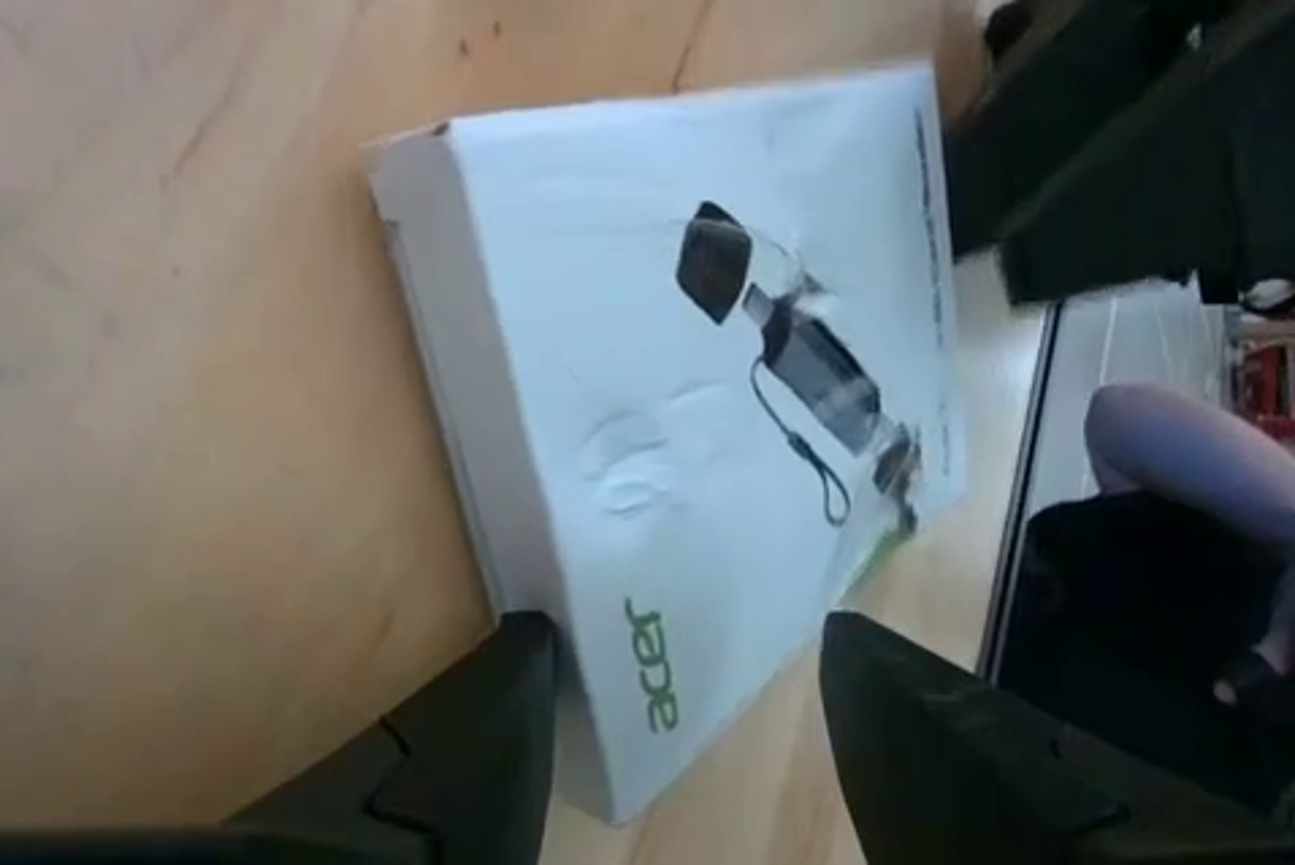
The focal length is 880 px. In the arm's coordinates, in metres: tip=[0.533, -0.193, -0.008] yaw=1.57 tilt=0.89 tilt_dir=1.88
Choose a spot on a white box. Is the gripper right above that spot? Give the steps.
White box: pixel (675, 253)
Spot straight below the gripper: (695, 651)
Offset right in the picture ≈ -0.008 m
Offset up in the picture ≈ 0.047 m
Picture right, in the arm's axes = (cos(yaw), sin(yaw)) = (cos(1.57), sin(1.57)) = (0.001, 1.000)
Picture up, in the arm's axes = (-sin(yaw), cos(yaw)) = (-1.000, 0.001)
Move = offset right × picture right + offset up × picture up = -0.008 × (0.001, 1.000) + 0.047 × (-1.000, 0.001) = (-0.047, -0.008) m
Goal = tip + move = (0.533, -0.193) + (-0.047, -0.008) = (0.486, -0.201) m
Length of the move = √((-0.047)² + (-0.008)²) = 0.048 m
Lined up (within 0.02 m)? 0.048 ≥ 0.02, so no
